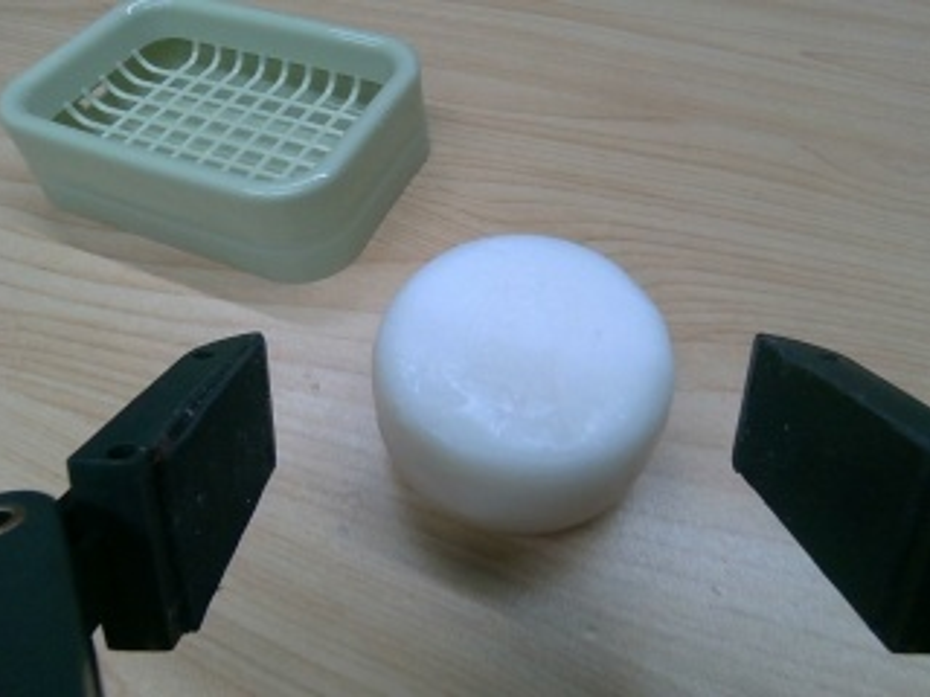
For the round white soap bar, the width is 6.2 centimeters.
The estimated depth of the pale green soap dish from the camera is 20.9 centimeters.
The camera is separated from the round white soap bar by 12.7 centimeters.
